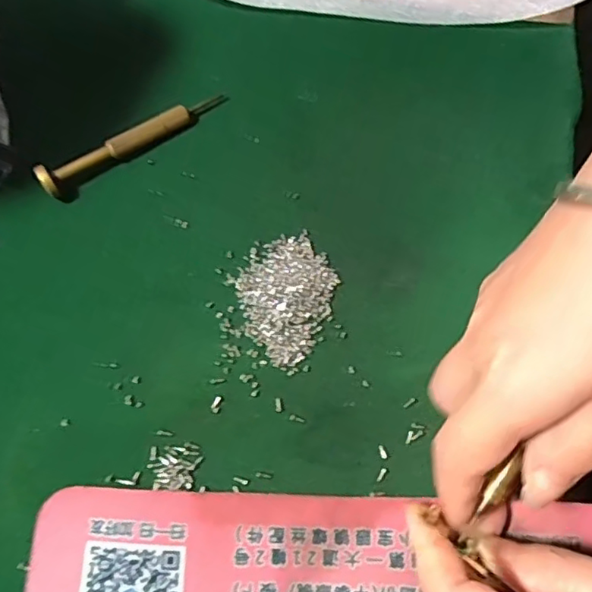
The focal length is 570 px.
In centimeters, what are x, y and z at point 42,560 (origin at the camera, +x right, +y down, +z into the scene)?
(-9.8, 10.2, 22.2)

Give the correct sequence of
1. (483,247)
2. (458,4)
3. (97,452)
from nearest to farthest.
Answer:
(97,452) → (483,247) → (458,4)

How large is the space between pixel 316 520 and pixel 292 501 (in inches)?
0.47

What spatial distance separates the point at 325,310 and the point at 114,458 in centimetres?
10.7

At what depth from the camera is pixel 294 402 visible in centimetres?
24.2

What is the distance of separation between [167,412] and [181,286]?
0.181 feet

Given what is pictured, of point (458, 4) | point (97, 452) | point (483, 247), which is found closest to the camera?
point (97, 452)

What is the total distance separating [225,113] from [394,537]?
205 mm

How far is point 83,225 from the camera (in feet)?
0.865

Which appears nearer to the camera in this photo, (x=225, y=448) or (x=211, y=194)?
(x=225, y=448)

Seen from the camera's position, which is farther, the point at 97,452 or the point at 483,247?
the point at 483,247

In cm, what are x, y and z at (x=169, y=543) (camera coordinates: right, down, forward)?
(-4.8, 9.5, 22.0)

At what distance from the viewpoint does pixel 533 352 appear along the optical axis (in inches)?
6.41

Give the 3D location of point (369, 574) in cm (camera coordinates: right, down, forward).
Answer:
(2.8, 10.7, 22.1)

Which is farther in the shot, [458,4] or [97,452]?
[458,4]

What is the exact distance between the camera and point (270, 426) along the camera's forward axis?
0.240 metres

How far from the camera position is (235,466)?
235 millimetres

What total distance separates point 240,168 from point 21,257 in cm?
10.7

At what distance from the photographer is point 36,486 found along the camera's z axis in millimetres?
231

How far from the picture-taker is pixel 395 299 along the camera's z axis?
0.256m

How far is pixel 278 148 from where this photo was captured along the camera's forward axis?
27.5 centimetres

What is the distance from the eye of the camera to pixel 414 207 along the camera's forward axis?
0.882ft
